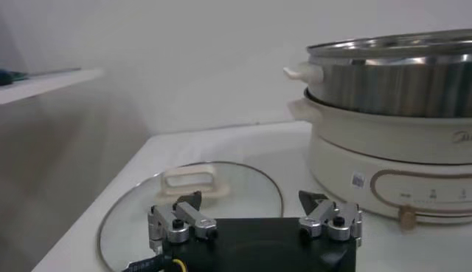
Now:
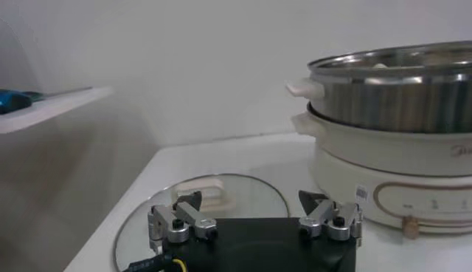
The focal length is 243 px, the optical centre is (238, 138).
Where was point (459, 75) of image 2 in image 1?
[465, 56]
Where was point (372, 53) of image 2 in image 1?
[374, 40]
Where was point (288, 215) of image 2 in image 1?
[283, 206]
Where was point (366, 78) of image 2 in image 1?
[367, 60]
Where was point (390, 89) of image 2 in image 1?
[391, 71]
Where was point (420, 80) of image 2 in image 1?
[422, 61]
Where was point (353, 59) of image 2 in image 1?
[354, 46]
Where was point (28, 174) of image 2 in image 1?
[13, 160]
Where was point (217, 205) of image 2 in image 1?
[209, 191]
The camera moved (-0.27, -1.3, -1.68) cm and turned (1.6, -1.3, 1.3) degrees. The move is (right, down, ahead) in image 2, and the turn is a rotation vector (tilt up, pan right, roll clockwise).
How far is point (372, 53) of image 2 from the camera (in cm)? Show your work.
In image 1: (374, 40)
Lens distortion: small
Corrected for the turn = (374, 40) rotated by (-1.6, 1.3, -1.3) degrees = (378, 43)
Disparity in y = 43 - 53 = -10 px
Pixels from centre = 43 - 138 = -95 px
Depth = (focal length × move down - pixels from centre × move ahead) / disparity = (243 × (-1.3) - (-95) × (-1.68)) / (-10) = (-315.9 - 159.6) / (-10) = -475.5 / (-10) = 47.5 cm
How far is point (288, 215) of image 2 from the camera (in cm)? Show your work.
In image 1: (283, 206)
Lens distortion: small
Corrected for the turn = (283, 206) rotated by (-1.6, 1.3, -1.3) degrees = (291, 213)
Disparity in x = 291 - 288 = 3 px, too small to triangulate
Depth by eye ≈ 38.6 cm
